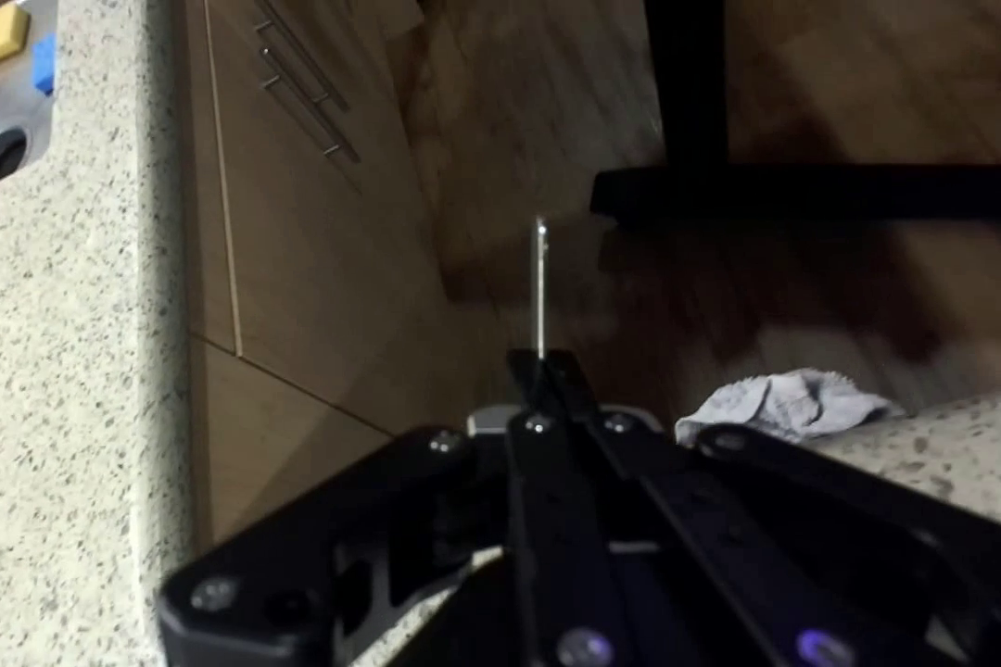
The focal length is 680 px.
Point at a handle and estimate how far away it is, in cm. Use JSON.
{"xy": [283, 77], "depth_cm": 77.2}
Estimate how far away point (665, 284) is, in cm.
116.4
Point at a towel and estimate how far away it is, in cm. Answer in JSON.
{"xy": [802, 404], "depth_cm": 30.5}
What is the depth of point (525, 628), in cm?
7.2
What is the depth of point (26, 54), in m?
0.866
